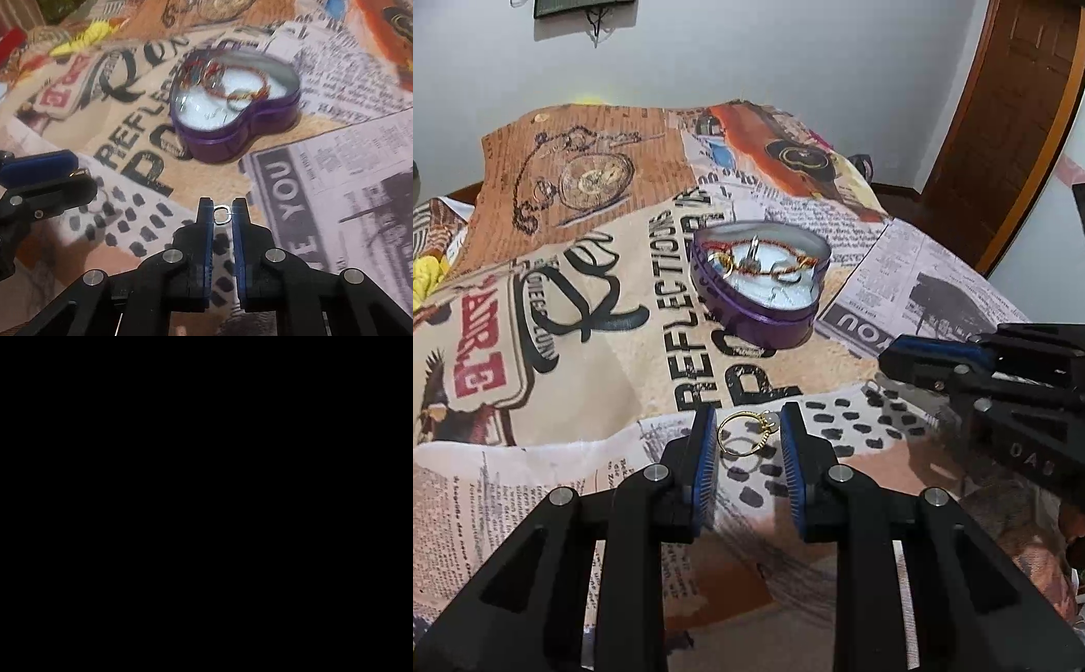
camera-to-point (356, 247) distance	12.7 cm
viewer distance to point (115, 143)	18.9 cm
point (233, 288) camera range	12.6 cm
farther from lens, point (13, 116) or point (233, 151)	Point (13, 116)
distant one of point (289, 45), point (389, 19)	Point (389, 19)
